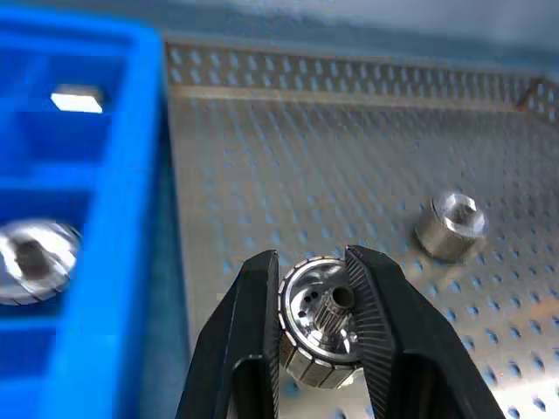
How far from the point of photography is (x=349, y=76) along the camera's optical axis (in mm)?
303

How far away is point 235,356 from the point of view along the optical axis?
0.202 ft

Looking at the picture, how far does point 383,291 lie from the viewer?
75 millimetres

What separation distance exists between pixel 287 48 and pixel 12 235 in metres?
0.224

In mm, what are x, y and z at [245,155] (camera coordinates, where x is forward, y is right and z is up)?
(224, -22, 36)

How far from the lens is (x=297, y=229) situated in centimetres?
19.4

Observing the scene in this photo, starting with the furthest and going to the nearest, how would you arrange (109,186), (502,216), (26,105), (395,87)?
(395,87)
(502,216)
(26,105)
(109,186)

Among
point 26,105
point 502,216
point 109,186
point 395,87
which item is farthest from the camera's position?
point 395,87

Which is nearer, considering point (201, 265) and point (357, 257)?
point (357, 257)

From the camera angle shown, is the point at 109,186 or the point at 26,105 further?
the point at 26,105

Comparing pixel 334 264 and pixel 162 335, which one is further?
pixel 162 335

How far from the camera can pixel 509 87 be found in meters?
0.359

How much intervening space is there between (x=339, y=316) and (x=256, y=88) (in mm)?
229

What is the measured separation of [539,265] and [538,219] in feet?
0.167

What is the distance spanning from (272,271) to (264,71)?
22.9 cm

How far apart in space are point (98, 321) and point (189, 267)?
6.9 centimetres

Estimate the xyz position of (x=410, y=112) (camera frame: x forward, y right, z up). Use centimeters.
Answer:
(31.5, 12.0, 9.0)

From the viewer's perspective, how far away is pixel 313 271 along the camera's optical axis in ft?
0.341

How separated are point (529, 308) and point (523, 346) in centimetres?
2.8

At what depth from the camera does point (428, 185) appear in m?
0.250

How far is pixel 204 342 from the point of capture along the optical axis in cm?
6.6

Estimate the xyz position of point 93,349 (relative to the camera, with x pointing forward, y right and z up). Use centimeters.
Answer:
(8.5, -4.6, -3.5)

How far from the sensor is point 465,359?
0.062 metres
